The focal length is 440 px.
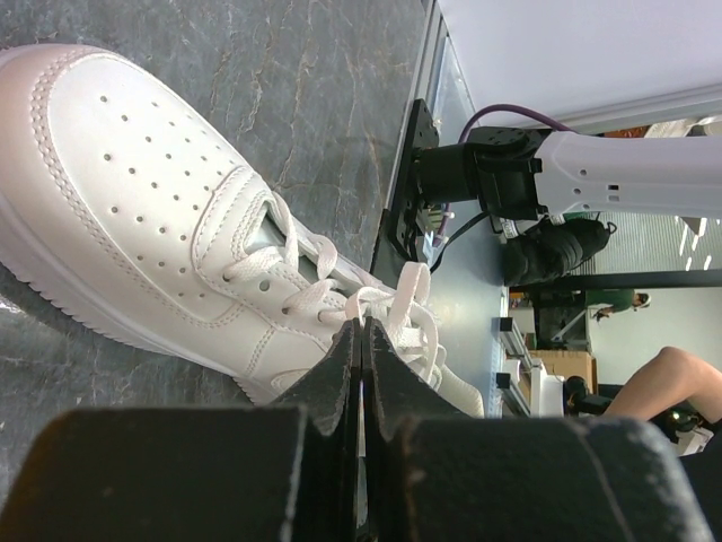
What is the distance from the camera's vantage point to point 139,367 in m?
0.199

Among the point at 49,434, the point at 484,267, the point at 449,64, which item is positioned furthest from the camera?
the point at 484,267

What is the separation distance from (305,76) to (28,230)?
0.241 m

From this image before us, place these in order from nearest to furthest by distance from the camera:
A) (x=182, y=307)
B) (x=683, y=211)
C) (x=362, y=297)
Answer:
1. (x=182, y=307)
2. (x=362, y=297)
3. (x=683, y=211)

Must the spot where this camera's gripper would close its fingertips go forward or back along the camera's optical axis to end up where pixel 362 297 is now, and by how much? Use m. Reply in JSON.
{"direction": "forward", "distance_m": 0.040}

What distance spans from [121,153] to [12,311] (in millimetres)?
74

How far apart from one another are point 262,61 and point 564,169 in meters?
0.262

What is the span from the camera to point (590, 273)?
13.959 ft

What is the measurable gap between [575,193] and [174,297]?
350mm

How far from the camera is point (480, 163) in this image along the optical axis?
42.9cm

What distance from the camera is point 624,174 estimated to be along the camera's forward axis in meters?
0.353

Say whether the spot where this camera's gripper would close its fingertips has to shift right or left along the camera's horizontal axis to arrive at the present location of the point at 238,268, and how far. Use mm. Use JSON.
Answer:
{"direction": "left", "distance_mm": 44}

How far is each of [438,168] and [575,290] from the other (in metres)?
4.281

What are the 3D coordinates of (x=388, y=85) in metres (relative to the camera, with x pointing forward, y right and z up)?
(0.462, 0.022, 0.196)

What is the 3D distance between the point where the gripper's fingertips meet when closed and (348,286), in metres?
0.050

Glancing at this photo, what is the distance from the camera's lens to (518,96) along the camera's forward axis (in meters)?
0.746

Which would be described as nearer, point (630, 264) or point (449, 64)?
point (449, 64)

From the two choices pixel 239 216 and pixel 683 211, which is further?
pixel 683 211

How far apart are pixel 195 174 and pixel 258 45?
17.0 centimetres

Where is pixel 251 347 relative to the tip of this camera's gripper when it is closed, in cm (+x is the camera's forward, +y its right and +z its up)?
(2.9, -4.5, -1.1)

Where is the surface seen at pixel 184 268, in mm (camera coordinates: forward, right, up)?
(151, -63, 1)

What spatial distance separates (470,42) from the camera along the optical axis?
675mm

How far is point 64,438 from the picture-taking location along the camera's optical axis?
32mm

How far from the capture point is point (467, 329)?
2.198ft

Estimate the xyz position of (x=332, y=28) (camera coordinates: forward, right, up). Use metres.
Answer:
(0.367, -0.030, 0.204)

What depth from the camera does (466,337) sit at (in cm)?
66.1

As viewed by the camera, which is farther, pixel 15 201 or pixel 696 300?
pixel 696 300
